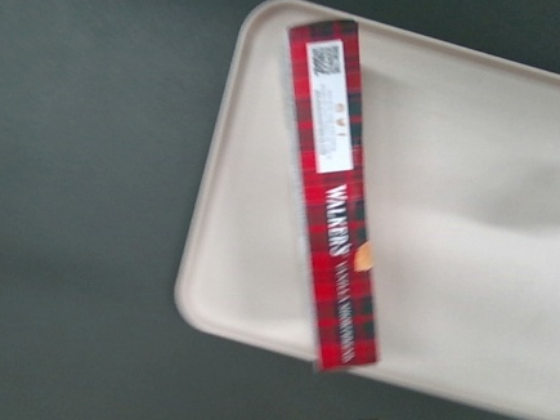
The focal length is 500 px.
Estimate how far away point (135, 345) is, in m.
0.44
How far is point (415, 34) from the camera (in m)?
0.36
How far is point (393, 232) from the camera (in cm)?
40.4
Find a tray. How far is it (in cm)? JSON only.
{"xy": [514, 308], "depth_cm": 41.3}
